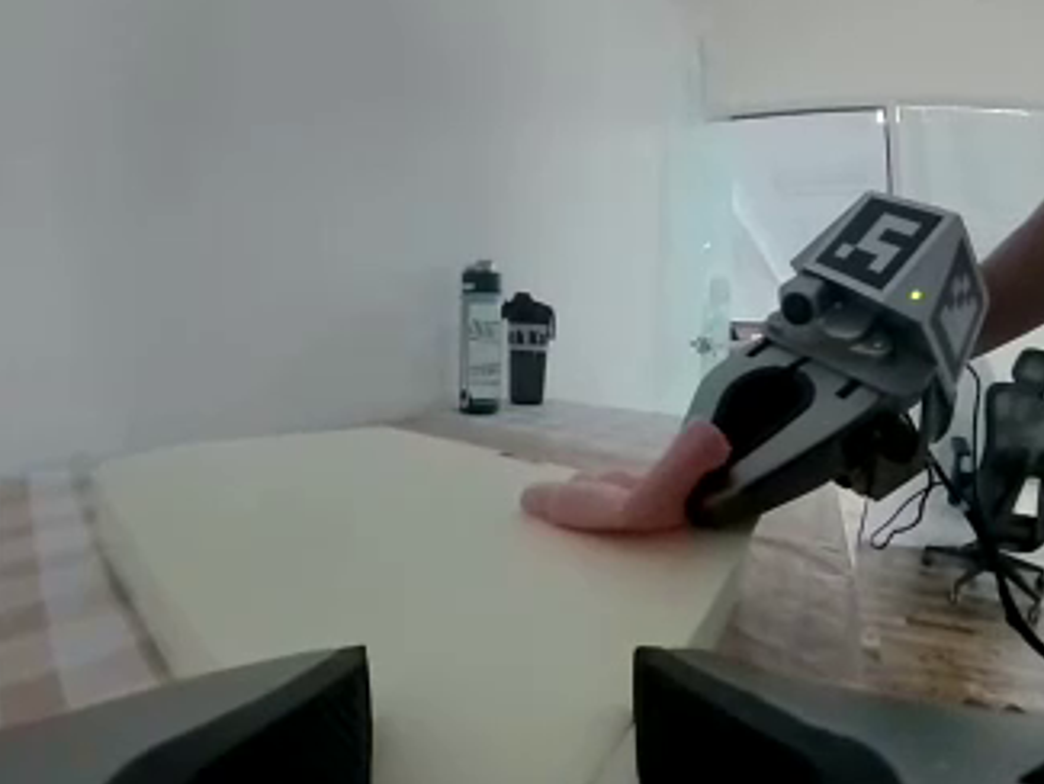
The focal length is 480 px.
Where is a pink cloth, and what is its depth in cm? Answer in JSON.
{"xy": [611, 502], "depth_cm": 20.9}
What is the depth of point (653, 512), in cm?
20.3
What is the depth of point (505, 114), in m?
0.92
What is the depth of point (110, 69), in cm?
38.1
